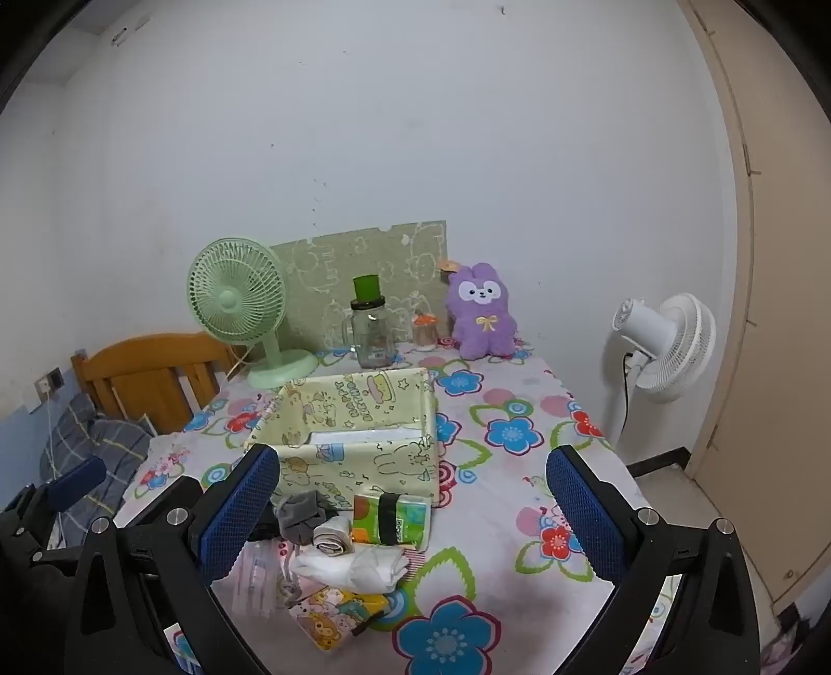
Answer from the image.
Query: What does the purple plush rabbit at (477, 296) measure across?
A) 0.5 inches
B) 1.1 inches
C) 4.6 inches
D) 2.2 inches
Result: C
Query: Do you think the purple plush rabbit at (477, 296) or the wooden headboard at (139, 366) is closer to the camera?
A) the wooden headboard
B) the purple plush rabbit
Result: B
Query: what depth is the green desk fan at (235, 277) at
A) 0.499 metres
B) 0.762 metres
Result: A
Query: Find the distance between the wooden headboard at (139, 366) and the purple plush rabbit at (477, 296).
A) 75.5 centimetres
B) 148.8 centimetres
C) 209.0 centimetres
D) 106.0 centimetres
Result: D
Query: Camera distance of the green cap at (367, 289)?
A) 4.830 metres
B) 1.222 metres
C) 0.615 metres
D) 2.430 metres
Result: C
